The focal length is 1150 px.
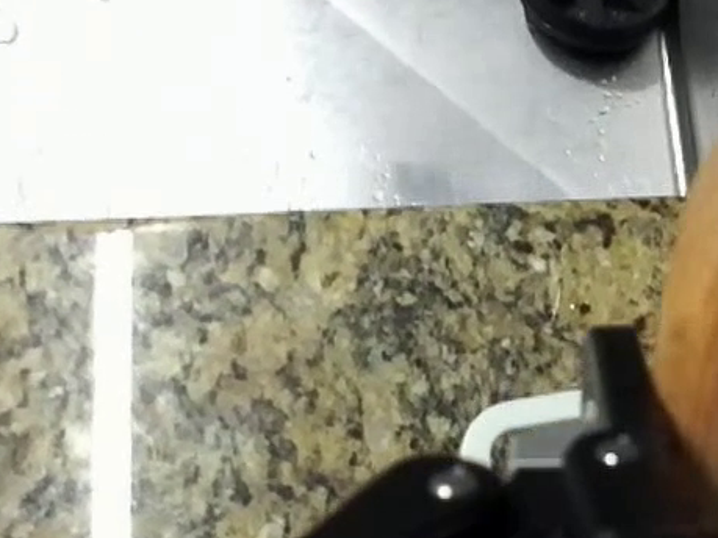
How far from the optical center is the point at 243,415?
1.329 ft

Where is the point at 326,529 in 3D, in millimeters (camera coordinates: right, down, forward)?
(-3, 26, 113)

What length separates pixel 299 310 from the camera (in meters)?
0.42

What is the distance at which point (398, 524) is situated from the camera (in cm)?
11.2

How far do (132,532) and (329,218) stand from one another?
0.13 m

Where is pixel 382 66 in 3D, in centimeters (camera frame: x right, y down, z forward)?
(1.4, -10.9, 62.7)

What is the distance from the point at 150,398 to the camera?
1.335ft

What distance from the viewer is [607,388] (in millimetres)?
147

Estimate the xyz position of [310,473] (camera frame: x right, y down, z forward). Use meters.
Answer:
(-0.016, 0.070, 0.398)

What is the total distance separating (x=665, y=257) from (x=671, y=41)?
24.0 centimetres

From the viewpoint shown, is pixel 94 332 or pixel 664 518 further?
pixel 94 332

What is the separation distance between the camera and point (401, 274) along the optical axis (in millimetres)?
420

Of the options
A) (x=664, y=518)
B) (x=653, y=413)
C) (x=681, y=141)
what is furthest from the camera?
(x=681, y=141)

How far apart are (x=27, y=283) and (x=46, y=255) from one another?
0.46 inches

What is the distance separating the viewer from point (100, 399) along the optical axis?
1.335 ft

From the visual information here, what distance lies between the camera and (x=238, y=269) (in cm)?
42.1

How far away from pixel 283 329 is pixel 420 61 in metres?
0.26

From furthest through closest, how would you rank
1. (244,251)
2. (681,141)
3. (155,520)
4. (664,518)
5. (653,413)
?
(681,141)
(244,251)
(155,520)
(653,413)
(664,518)

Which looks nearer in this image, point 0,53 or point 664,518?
point 664,518

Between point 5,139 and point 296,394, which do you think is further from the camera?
point 5,139

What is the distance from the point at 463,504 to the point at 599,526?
1.4cm

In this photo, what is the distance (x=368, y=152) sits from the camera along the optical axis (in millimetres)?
612

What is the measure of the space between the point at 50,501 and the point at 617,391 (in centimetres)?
29.2
